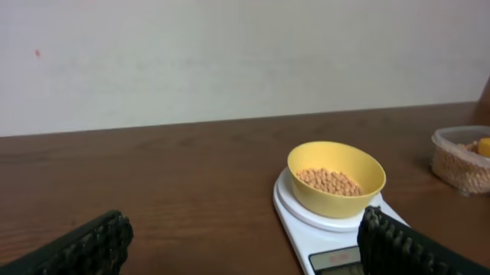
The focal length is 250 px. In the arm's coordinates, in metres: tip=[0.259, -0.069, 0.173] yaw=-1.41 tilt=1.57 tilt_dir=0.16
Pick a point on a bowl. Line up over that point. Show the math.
Bowl: pixel (336, 200)
Where the gripper would land: below the image
Offset right in the image ≈ 0.101 m
Offset up in the image ≈ 0.140 m
Image right, in the arm's axes = (cos(yaw), sin(yaw)) = (cos(-1.41), sin(-1.41)) = (0.160, -0.987)
Image up, in the arm's axes = (-sin(yaw), cos(yaw)) = (0.987, 0.160)
Move = offset right · image right + offset up · image up = 0.101 · (0.160, -0.987) + 0.140 · (0.987, 0.160) = (0.154, -0.077) m
Goal = tip + move = (0.259, -0.069) + (0.154, -0.077) = (0.413, -0.146) m
Length of the move = √(0.154² + (-0.077)²) = 0.172 m
Lined up before the move (within 0.02 m)? 0.172 ≥ 0.02, so no
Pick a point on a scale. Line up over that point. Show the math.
Scale: pixel (301, 218)
Where the gripper would land: below the image
Offset right in the image ≈ 0.073 m
Offset up in the image ≈ 0.158 m
Image right, in the arm's axes = (cos(yaw), sin(yaw)) = (cos(-1.41), sin(-1.41)) = (0.160, -0.987)
Image up, in the arm's axes = (-sin(yaw), cos(yaw)) = (0.987, 0.160)
Move = offset right · image right + offset up · image up = 0.073 · (0.160, -0.987) + 0.158 · (0.987, 0.160) = (0.168, -0.047) m
Goal = tip + move = (0.259, -0.069) + (0.168, -0.047) = (0.427, -0.116) m
Length of the move = √(0.168² + (-0.047)²) = 0.174 m
Lined up before the move (within 0.02 m)? 0.174 ≥ 0.02, so no
